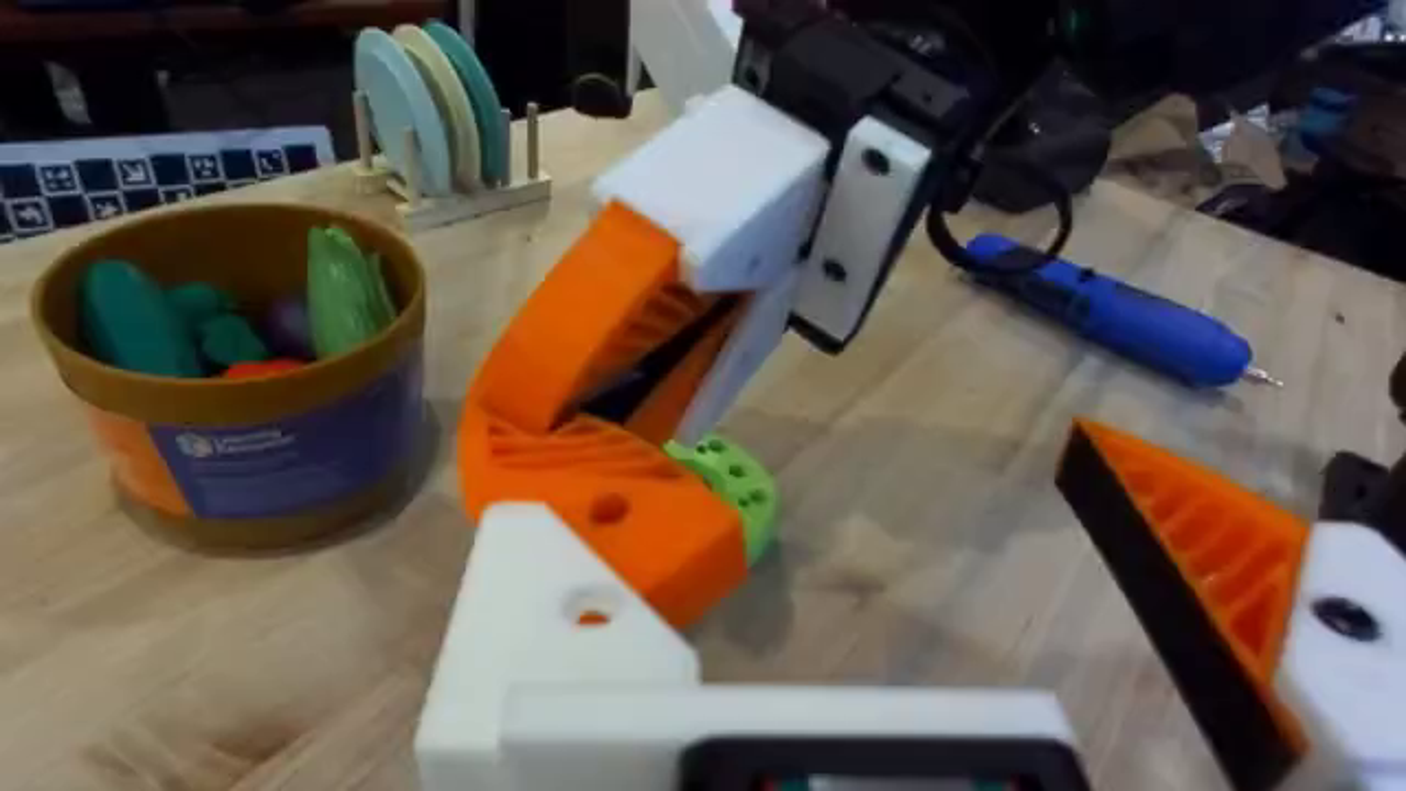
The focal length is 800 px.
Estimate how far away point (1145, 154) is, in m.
1.408
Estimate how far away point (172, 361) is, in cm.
30.8
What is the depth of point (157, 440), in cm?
28.2
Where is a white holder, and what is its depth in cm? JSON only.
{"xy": [427, 209], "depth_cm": 56.7}
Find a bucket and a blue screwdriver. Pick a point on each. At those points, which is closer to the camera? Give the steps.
Bucket: pixel (255, 460), depth ≈ 29.4 cm
Blue screwdriver: pixel (1134, 321), depth ≈ 54.6 cm
Compare the depths: 29.4 < 54.6
Closer to the camera: bucket
